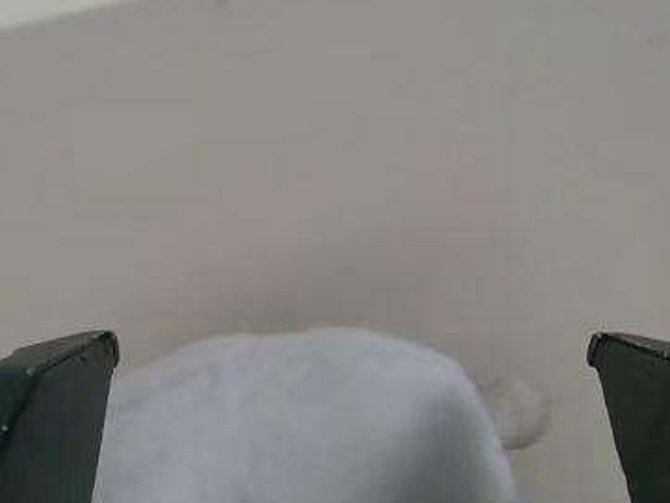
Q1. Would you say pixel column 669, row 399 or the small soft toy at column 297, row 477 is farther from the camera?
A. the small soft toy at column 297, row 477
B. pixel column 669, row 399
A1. A.

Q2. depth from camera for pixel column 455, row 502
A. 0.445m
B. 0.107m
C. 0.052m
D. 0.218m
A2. B.

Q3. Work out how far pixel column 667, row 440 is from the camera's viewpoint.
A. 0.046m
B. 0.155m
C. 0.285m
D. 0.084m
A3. D.

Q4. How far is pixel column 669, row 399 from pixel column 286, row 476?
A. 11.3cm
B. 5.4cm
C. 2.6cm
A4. B.

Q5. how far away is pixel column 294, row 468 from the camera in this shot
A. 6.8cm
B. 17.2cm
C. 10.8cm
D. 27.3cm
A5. C.

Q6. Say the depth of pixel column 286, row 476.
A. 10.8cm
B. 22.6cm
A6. A.

